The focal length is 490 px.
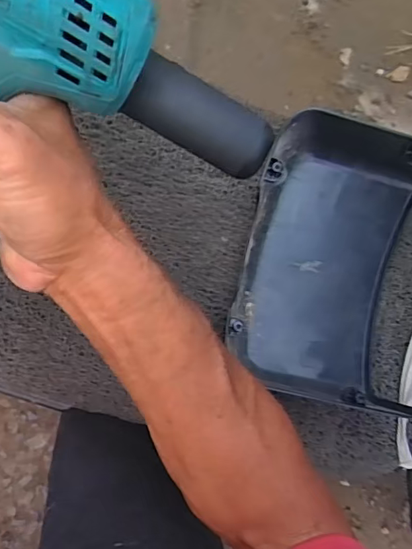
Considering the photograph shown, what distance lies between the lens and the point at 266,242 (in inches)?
17.36

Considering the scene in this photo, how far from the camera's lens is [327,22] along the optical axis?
113.9 cm

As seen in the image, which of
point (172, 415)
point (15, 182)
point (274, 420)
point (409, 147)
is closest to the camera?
point (15, 182)

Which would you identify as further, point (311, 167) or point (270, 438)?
point (311, 167)

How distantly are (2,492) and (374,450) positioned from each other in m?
0.607

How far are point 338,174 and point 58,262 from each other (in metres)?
0.288

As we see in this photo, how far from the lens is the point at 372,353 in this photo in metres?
0.453

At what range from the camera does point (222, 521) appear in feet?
0.997

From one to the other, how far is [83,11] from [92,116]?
0.266 metres

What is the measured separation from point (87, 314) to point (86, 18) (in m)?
0.129

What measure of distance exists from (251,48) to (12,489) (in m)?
0.972

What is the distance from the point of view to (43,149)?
20.3cm

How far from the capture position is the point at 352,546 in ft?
0.959

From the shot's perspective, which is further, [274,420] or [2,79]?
[274,420]

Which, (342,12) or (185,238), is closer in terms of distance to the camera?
(185,238)

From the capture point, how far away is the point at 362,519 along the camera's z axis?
0.807 m

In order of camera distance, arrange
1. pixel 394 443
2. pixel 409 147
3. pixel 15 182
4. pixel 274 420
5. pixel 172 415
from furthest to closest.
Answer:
pixel 394 443 → pixel 409 147 → pixel 274 420 → pixel 172 415 → pixel 15 182

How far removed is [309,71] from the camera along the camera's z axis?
108.1cm

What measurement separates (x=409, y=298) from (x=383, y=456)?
14.7 centimetres

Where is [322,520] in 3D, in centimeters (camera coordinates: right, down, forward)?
(7.6, 16.0, 30.6)

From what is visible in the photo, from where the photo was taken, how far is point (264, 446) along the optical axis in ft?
0.973

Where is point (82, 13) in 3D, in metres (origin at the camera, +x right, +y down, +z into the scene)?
(-0.045, -0.093, 0.194)

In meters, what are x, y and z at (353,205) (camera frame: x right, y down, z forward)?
(0.127, -0.057, 0.453)
